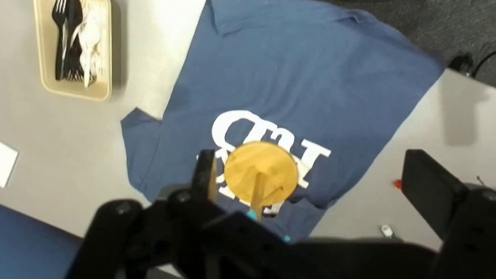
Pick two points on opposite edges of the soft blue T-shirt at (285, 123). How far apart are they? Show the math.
True size ~ 44.3 cm
Edges: (187, 56), (362, 176)
Size in the image = sqrt((362 - 187)**2 + (176 - 56)**2) = 212 px
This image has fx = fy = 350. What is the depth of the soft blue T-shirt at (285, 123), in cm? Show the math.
Depth = focal length * true size / size in the image = 350 * 44.3 / 212 = 73.1 cm
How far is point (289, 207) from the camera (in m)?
0.787
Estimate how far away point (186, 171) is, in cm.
80.6
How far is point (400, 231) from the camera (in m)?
0.789
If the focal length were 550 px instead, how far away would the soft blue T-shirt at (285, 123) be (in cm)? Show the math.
Depth = focal length * true size / size in the image = 550 * 44.3 / 212 = 114.9 cm
